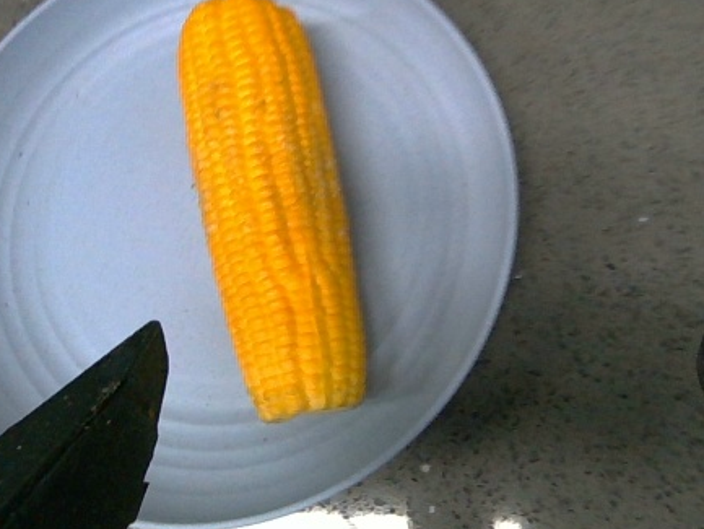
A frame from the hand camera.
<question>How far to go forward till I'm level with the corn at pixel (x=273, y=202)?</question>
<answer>Close to 102 millimetres.</answer>
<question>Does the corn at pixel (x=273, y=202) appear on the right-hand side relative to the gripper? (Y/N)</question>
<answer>N</answer>
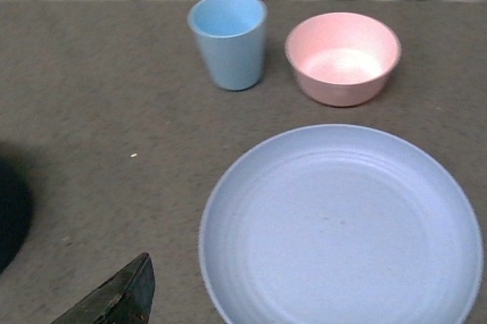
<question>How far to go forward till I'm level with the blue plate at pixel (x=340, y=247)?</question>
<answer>Close to 215 millimetres.</answer>
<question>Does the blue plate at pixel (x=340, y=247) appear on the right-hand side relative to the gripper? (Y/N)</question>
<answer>Y</answer>
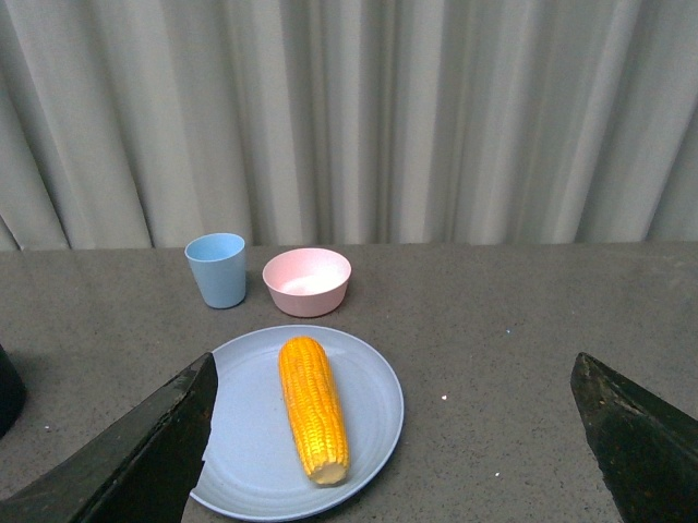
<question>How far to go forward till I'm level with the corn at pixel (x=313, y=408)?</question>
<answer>Close to 190 millimetres.</answer>
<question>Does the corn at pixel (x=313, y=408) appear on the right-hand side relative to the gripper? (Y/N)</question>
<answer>N</answer>
